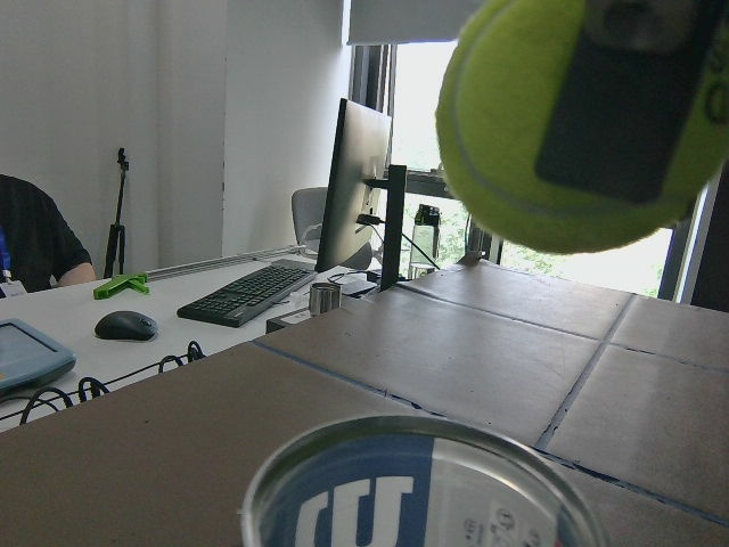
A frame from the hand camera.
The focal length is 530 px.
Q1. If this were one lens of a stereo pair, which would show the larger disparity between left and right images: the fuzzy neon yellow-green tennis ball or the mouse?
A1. The fuzzy neon yellow-green tennis ball.

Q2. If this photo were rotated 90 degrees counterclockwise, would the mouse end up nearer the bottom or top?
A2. Bottom.

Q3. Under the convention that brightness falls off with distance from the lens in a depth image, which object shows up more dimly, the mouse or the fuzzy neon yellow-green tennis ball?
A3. The mouse.

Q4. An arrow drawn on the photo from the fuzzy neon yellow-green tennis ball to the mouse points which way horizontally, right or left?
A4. Left.

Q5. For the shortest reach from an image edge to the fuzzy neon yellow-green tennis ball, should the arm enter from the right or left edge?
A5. Right.

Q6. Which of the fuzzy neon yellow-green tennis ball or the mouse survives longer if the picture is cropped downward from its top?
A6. The mouse.

